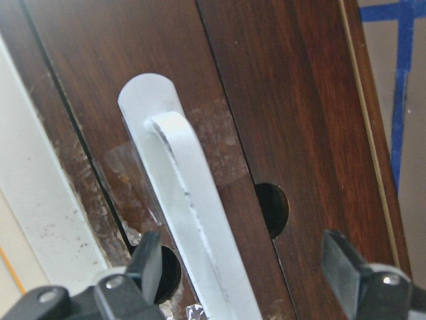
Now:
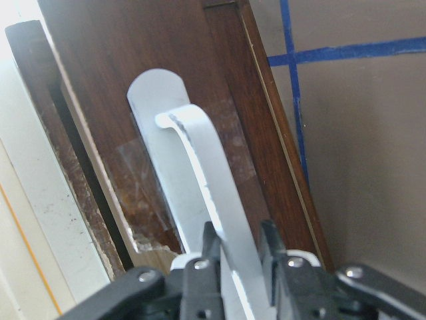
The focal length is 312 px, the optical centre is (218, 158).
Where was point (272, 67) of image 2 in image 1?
[367, 23]
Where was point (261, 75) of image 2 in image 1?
[349, 33]
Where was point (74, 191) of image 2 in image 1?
[84, 207]
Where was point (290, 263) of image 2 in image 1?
on the gripper
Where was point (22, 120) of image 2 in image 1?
[1, 99]
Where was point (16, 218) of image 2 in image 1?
[0, 246]
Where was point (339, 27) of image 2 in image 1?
out of view
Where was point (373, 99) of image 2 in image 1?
out of view
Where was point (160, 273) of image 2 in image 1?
on the gripper
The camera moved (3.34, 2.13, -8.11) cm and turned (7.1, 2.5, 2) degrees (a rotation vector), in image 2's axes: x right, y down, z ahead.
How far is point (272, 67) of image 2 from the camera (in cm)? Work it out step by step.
Same point in image 1: (367, 23)
Lens distortion: small
Without the rotation = (367, 23) rotated by (-7.1, -2.5, -2) degrees = (341, 64)
Disparity in x = 341 - 272 = 69 px
Pixels from centre = 341 - 218 = 123 px
Depth = (focal length × move right - pixels from centre × move ahead) / disparity = (312 × 3.34 - 123 × (-8.11)) / 69 = (1042.08 - (-997.53)) / 69 = 2039.61 / 69 = 29.6 cm
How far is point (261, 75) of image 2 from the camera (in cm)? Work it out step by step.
Same point in image 1: (349, 33)
Lens distortion: small
Without the rotation = (349, 33) rotated by (-7.1, -2.5, -2) degrees = (325, 74)
Disparity in x = 325 - 261 = 64 px
Pixels from centre = 325 - 218 = 107 px
Depth = (focal length × move right - pixels from centre × move ahead) / disparity = (312 × 3.34 - 107 × (-8.11)) / 64 = (1042.08 - (-867.77)) / 64 = 1909.85 / 64 = 29.8 cm
